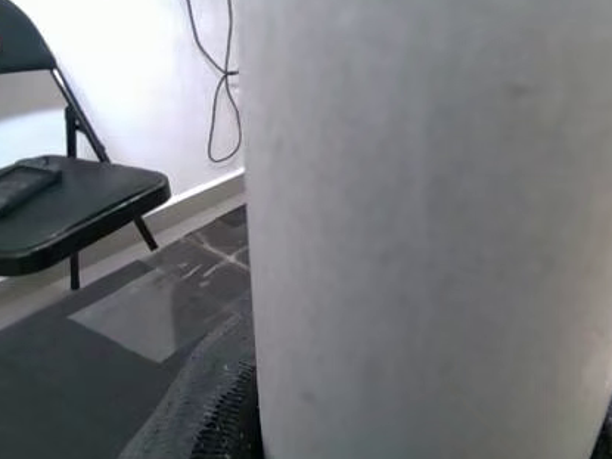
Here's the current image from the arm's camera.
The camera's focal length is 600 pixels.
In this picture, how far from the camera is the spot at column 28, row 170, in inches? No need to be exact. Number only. 44
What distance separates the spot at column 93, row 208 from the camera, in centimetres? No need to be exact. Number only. 104
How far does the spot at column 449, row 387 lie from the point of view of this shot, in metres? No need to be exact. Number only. 0.05
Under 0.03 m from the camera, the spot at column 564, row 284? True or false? false
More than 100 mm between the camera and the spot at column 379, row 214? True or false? false
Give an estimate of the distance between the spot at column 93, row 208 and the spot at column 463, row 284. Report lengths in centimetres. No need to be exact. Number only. 106
